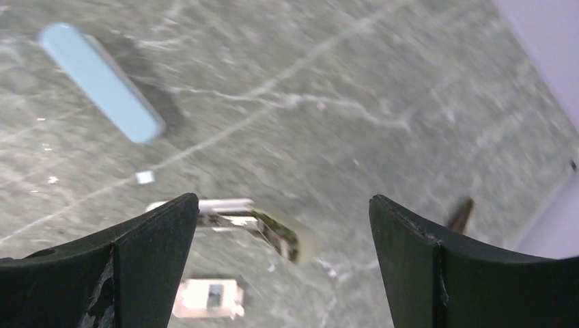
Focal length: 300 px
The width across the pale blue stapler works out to 3.3 cm.
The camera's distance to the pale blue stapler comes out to 21.8 cm.
